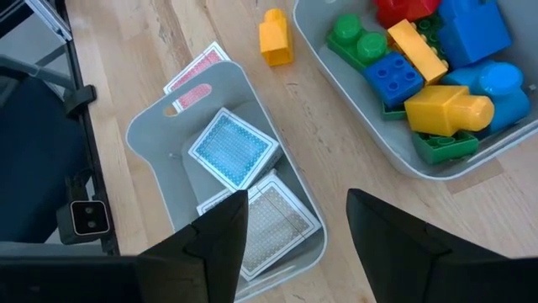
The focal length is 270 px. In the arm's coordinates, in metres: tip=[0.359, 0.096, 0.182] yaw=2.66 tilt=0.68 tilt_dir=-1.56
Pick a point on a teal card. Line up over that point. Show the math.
Teal card: at (234, 150)
Spot straight below the gripper: (345, 211)
Gap right in the picture ≈ -0.104 m
Gap up in the picture ≈ 0.062 m
Picture right, in the arm's axes = (cos(yaw), sin(yaw)) = (cos(2.66), sin(2.66)) = (-0.886, 0.463)
Picture up, in the arm's axes = (-sin(yaw), cos(yaw)) = (-0.463, -0.886)
Move = gap right * picture right + gap up * picture up = -0.104 * (-0.886, 0.463) + 0.062 * (-0.463, -0.886) = (0.063, -0.103) m
New position = tip + move = (0.359, 0.096) + (0.063, -0.103) = (0.422, -0.007) m
Length of the move = sqrt(0.063^2 + (-0.103)^2) = 0.121 m
Lined up already (within 0.02 m)? 0.121 >= 0.02, so no
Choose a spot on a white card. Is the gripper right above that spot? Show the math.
White card: at (273, 220)
Spot straight below the gripper: (345, 211)
Gap right in the picture ≈ -0.056 m
Gap up in the picture ≈ -0.009 m
Picture right, in the arm's axes = (cos(yaw), sin(yaw)) = (cos(2.66), sin(2.66)) = (-0.886, 0.463)
Picture up, in the arm's axes = (-sin(yaw), cos(yaw)) = (-0.463, -0.886)
Move = gap right * picture right + gap up * picture up = -0.056 * (-0.886, 0.463) + (-0.009) * (-0.463, -0.886) = (0.054, -0.018) m
New position = tip + move = (0.359, 0.096) + (0.054, -0.018) = (0.413, 0.078) m
Length of the move = sqrt(0.054^2 + (-0.018)^2) = 0.057 m
Lined up (within 0.02 m)? 0.057 >= 0.02, so no
